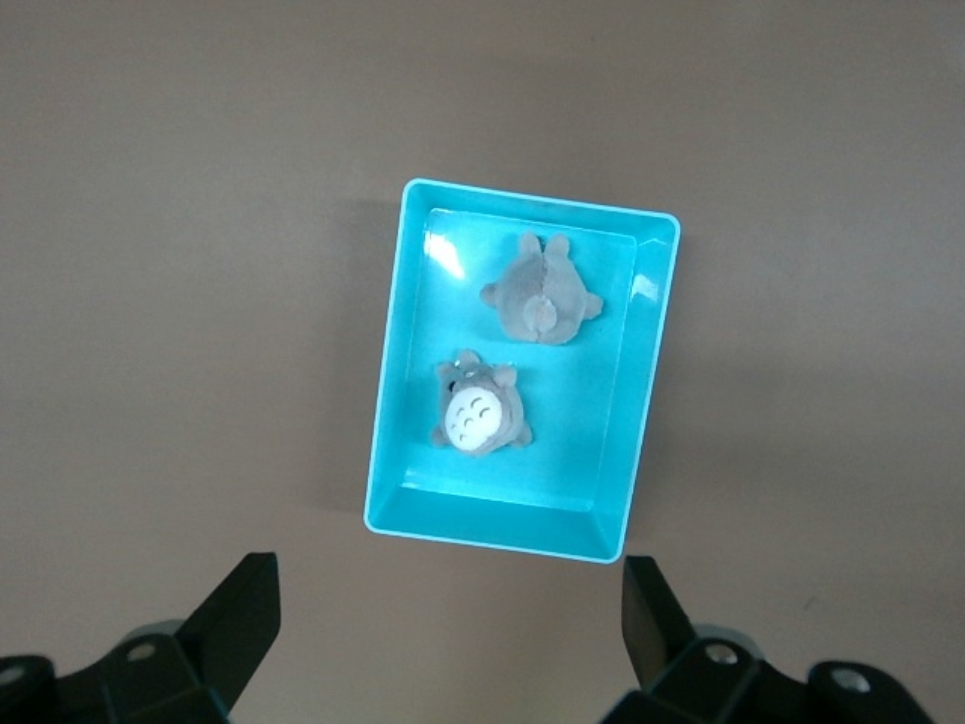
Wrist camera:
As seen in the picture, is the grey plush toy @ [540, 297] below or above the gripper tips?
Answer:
In the picture, the grey plush toy @ [540, 297] is above the gripper tips.
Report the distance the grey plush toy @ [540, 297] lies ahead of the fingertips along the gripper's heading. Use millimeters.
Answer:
Roughly 364 mm.
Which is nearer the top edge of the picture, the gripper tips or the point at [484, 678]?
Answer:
The gripper tips are closer to the top edge than the point at [484, 678].
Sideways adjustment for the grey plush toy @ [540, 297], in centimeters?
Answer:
My estimate is 5.7 cm to the right.
